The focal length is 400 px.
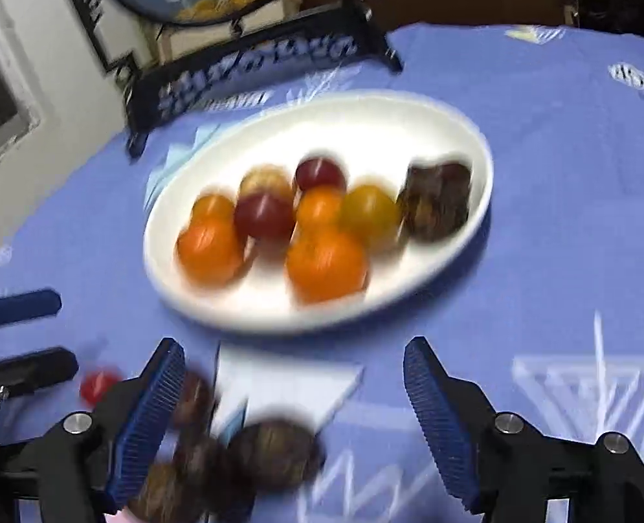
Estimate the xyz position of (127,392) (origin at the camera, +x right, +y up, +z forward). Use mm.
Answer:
(-47, -33, 86)

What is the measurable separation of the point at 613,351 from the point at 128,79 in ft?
2.028

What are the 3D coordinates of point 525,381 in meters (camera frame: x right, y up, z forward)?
(0.100, -0.059, 0.171)

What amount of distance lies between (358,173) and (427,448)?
0.221 m

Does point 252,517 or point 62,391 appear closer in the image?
point 252,517

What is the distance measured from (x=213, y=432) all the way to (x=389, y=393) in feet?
0.309

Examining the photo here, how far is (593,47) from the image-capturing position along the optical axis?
0.406 m

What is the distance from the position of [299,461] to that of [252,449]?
0.022m

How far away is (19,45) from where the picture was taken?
0.917 metres

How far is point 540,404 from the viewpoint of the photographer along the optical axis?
0.524 feet

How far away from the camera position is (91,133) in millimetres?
1268

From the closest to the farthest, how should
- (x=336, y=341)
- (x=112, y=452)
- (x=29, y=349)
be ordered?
(x=112, y=452) → (x=336, y=341) → (x=29, y=349)

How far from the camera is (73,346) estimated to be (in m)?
0.261

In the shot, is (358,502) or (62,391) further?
(62,391)

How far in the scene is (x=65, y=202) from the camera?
459mm

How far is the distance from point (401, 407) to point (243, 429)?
0.075 meters

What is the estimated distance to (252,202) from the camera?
0.240m

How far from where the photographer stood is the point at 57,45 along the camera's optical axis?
1039mm

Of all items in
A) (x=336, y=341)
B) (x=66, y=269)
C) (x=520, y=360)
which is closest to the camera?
(x=520, y=360)

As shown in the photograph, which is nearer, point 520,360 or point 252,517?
point 252,517

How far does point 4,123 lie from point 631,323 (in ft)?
5.302

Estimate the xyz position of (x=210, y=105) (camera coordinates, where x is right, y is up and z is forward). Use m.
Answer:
(-0.164, 0.232, 0.545)

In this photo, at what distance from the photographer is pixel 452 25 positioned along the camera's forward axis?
3.295 feet
